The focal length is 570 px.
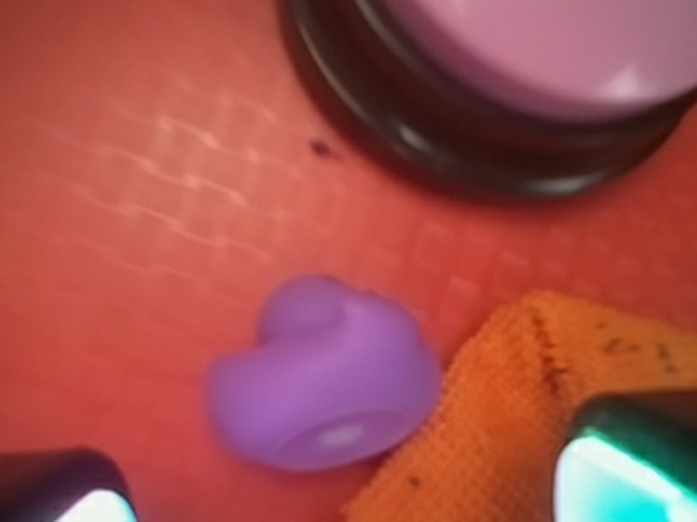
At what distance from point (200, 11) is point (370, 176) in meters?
0.044

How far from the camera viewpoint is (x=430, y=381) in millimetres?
79

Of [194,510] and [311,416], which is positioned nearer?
[311,416]

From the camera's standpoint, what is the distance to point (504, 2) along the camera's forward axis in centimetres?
8.0

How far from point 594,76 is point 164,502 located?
0.096 metres

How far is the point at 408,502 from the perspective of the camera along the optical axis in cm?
8.6

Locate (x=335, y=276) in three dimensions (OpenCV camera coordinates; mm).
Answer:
(-2, 3, 104)

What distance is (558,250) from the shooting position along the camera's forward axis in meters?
0.111

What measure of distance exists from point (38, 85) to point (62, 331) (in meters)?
0.044

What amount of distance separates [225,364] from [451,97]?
51 mm

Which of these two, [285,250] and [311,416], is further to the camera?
[285,250]

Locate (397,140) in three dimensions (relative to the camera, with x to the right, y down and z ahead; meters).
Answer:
(0.008, -0.020, 0.097)

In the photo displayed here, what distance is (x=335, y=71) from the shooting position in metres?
0.097

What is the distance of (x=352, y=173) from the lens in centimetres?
10.7

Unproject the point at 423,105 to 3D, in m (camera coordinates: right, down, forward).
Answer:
(0.012, -0.025, 0.091)

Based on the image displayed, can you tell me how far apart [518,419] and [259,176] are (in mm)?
61

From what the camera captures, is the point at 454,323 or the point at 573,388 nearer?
the point at 573,388

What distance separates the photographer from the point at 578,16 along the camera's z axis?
81 millimetres

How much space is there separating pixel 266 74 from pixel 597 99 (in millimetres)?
58

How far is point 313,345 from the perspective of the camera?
71 millimetres

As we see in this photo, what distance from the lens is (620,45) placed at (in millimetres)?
82
